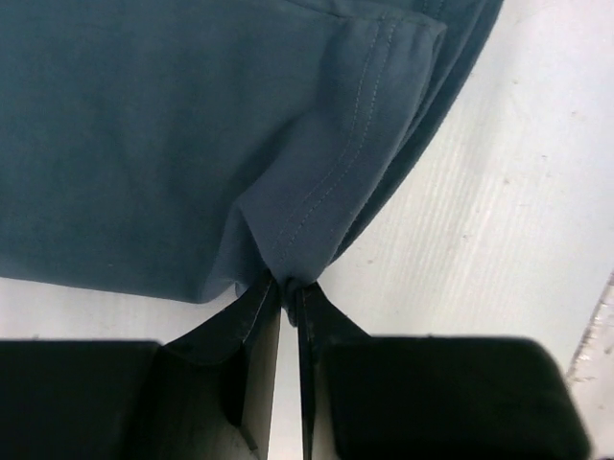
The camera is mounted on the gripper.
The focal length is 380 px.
Checking: how far is point column 47, row 124 from my camera right now? Use mm. Return JSON. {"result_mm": 139}
What's the depth to point column 390, row 103? Use mm. Return JSON. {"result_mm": 145}
Quick one: depth of point column 228, row 50? Use mm. Return JSON. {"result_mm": 145}
Point column 343, row 142 vs point column 521, row 310, which is nearer the lens? Return JSON. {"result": "point column 343, row 142"}
Point column 333, row 277 is how far from the camera? Use mm. Return JSON. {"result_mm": 186}
